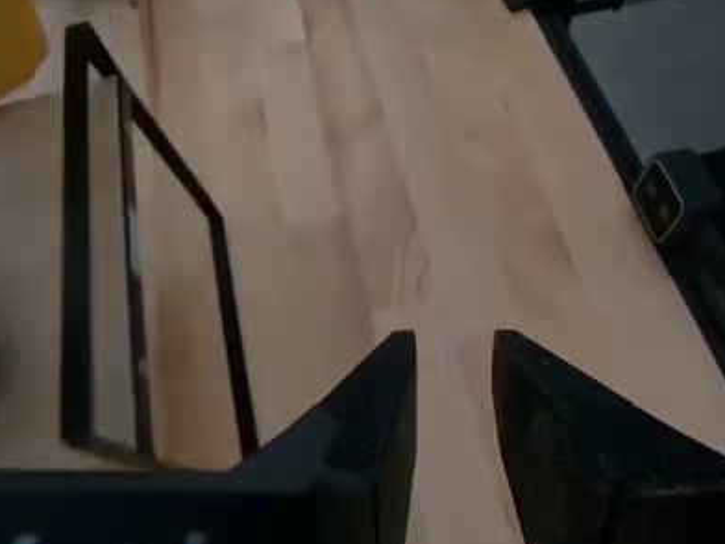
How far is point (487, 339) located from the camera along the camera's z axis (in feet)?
1.230

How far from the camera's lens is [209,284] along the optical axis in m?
0.418

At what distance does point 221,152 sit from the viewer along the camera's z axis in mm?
473

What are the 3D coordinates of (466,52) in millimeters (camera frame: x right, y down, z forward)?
(89, -185, 496)

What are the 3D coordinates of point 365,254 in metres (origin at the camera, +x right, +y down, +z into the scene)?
(0.003, -0.012, 0.415)

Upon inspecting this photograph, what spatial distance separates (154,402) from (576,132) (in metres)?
0.351

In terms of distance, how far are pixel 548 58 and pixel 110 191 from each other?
1.200ft

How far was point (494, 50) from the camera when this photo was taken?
0.494m

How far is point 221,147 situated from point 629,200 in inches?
12.21

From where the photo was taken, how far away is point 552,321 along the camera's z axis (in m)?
0.375

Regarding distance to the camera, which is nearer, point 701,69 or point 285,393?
point 285,393

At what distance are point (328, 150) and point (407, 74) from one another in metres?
0.099

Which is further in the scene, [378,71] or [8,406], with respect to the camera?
[378,71]

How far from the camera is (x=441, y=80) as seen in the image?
1.591 feet

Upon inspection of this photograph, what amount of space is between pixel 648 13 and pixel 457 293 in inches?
56.88

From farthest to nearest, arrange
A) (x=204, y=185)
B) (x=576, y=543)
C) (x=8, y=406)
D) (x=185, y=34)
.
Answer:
(x=185, y=34) > (x=204, y=185) > (x=8, y=406) > (x=576, y=543)

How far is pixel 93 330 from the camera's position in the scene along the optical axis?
0.215 m

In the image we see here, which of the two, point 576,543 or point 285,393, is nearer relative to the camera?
point 576,543

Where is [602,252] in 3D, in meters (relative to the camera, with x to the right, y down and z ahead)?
(0.162, -0.013, 0.393)

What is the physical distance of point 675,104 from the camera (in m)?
1.318

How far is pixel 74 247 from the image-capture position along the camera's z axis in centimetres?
22.5

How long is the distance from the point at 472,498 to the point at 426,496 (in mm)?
26

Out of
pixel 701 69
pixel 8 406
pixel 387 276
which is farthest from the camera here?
pixel 701 69
